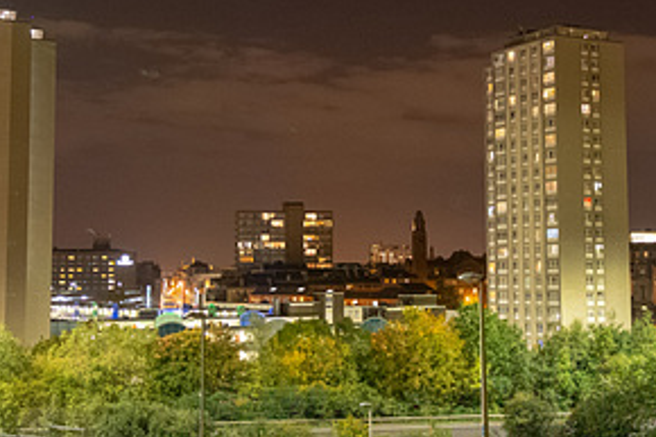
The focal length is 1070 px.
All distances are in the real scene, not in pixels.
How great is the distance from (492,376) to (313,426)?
83.0 ft

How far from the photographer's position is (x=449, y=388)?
231 ft

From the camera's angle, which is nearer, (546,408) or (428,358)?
(546,408)

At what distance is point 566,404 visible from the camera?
62.2 metres

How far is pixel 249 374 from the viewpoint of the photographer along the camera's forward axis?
229ft

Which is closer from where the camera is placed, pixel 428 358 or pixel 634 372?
pixel 634 372

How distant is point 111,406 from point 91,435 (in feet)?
14.1

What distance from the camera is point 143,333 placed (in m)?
80.3

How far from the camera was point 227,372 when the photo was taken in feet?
223

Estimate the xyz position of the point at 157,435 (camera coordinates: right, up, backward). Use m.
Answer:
(-7.25, -9.22, -46.31)

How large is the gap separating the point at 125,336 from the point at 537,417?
38048 millimetres

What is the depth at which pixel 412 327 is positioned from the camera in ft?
254

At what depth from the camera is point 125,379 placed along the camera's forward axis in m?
64.4

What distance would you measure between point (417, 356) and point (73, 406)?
24.7 metres

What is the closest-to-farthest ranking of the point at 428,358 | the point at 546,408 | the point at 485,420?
the point at 485,420 < the point at 546,408 < the point at 428,358

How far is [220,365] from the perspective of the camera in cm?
6792

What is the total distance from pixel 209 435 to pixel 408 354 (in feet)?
101

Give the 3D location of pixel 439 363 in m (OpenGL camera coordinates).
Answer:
(7.59, -9.77, -72.71)

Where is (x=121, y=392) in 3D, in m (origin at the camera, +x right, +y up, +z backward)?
(-11.07, -9.31, -58.26)

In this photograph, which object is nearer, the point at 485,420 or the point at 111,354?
the point at 485,420

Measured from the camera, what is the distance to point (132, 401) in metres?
50.9

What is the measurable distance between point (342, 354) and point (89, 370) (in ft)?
60.6

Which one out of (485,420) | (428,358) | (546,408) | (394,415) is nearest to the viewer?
(485,420)
